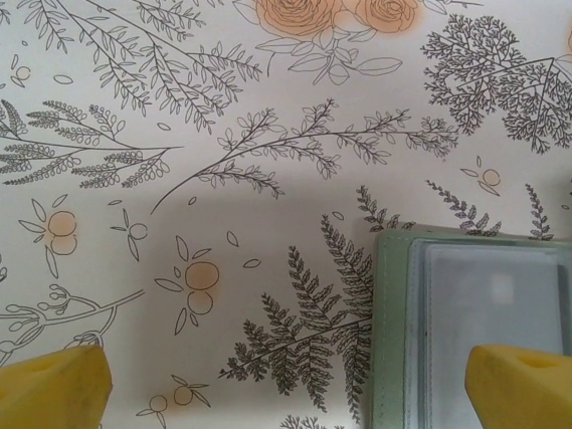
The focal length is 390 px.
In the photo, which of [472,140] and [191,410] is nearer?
[191,410]

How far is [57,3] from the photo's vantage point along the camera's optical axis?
0.172 metres

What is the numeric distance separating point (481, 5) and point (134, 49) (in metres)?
0.159

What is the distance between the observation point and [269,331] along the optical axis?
14.7 centimetres

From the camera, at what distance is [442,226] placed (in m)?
0.158

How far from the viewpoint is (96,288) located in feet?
0.486

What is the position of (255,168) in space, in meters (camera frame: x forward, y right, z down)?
(0.160, -0.012, -0.019)

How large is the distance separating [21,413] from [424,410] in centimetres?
12.2

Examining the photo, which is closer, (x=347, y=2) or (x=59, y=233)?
(x=59, y=233)

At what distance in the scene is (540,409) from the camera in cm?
7.0

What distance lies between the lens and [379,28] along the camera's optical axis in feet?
0.576

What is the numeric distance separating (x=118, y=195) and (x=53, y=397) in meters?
0.097

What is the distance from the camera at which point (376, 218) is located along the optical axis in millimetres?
157

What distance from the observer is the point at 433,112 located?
16.8 centimetres

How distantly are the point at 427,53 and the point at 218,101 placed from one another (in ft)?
0.314

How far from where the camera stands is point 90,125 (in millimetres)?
161

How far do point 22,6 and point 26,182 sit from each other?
80mm

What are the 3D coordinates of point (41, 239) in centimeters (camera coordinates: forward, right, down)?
(15.1, -9.4, 1.0)

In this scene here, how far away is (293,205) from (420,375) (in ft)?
0.257

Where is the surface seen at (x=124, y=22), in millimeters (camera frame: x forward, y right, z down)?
(171, -70, -84)
